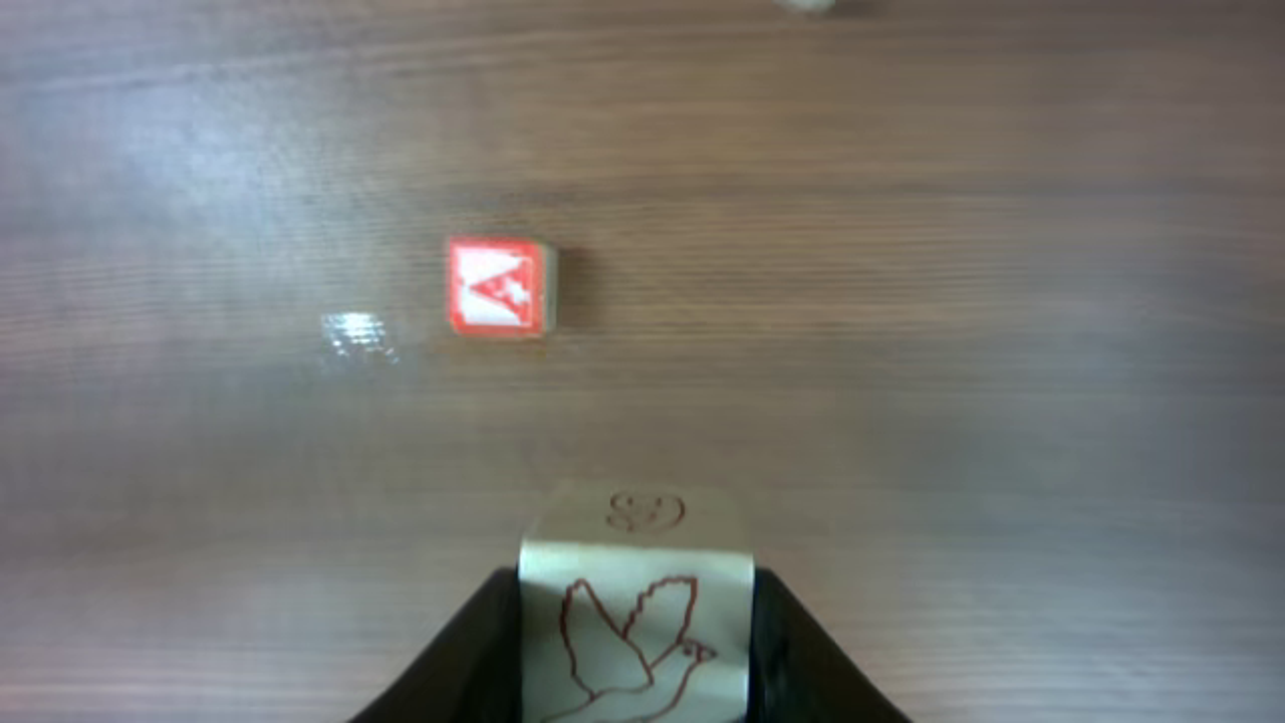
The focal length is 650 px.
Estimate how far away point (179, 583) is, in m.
0.272
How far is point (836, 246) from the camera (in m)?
0.246
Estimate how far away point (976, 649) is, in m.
0.271
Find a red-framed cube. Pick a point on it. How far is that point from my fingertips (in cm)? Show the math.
Where the fingertips would meet: pixel (635, 598), depth ≈ 9.5 cm
Red-framed cube: pixel (502, 280), depth ≈ 21.0 cm
Forward = object depth − fingertip depth = 21.0 − 9.5 = 11.5 cm
Right of the fingertips ≈ -4.3 cm
Down from the fingertips ≈ -6.0 cm
Straight-line distance = √(forward² + right² + down²) = √(11.5² + (-4.3)² + (-6.0)²) = 13.7 cm
